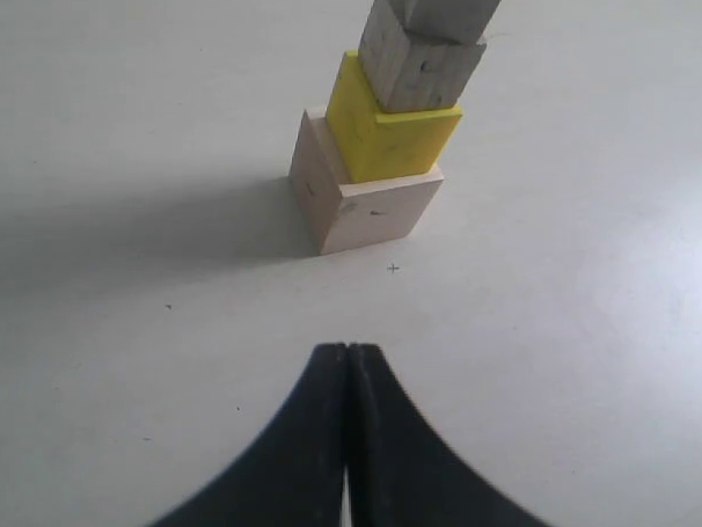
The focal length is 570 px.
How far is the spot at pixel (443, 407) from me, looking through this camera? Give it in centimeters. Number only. 40
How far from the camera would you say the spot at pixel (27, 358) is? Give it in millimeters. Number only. 351
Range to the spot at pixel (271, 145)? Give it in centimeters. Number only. 48
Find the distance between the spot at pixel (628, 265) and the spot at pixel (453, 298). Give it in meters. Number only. 0.18
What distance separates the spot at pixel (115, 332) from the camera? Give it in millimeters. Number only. 371
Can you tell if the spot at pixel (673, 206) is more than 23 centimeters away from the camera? yes
